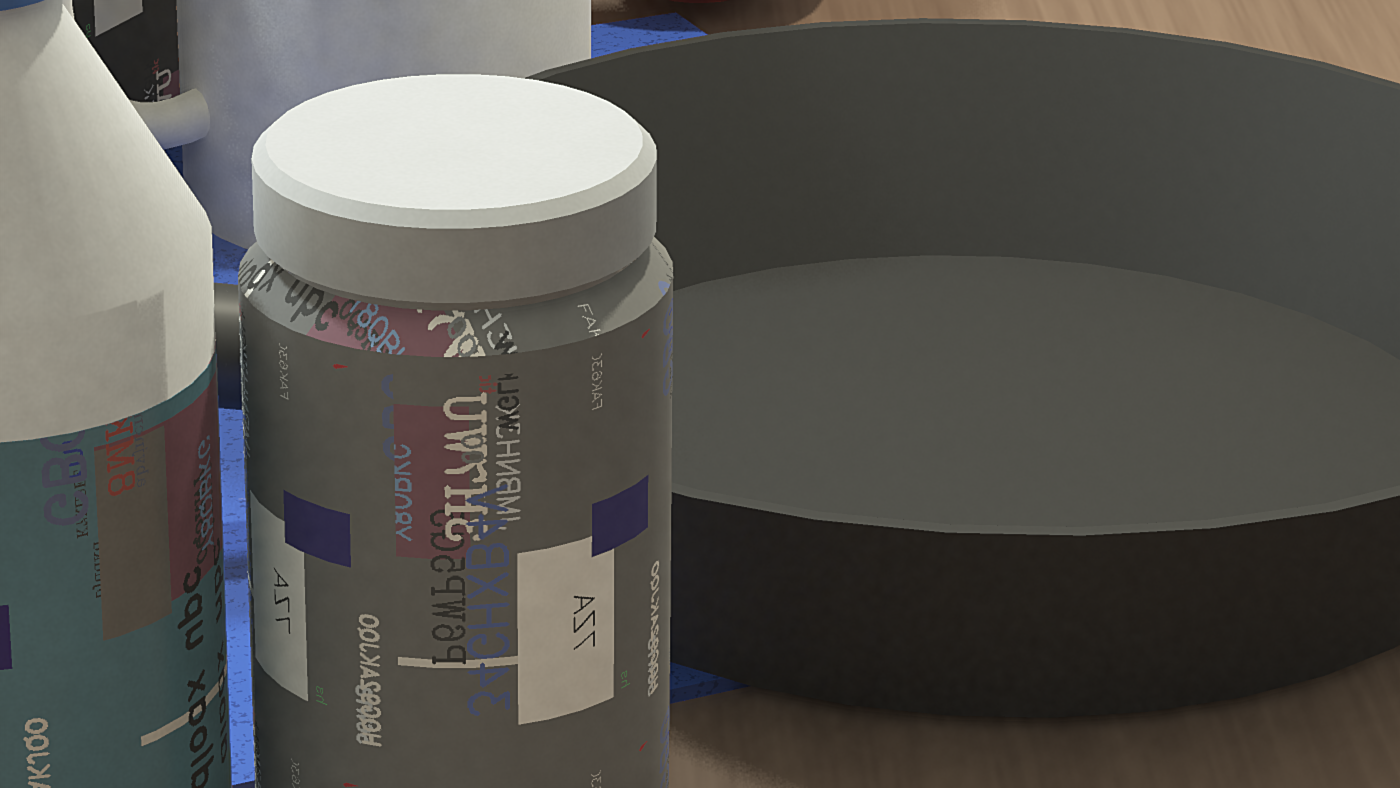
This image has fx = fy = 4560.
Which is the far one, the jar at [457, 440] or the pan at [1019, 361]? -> The pan
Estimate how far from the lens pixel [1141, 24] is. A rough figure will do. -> 42 inches
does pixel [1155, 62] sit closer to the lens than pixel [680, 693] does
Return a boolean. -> False
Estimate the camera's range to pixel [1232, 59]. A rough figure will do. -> 36 inches
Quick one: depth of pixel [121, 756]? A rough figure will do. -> 25 inches
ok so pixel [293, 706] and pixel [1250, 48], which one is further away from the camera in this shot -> Pixel [1250, 48]
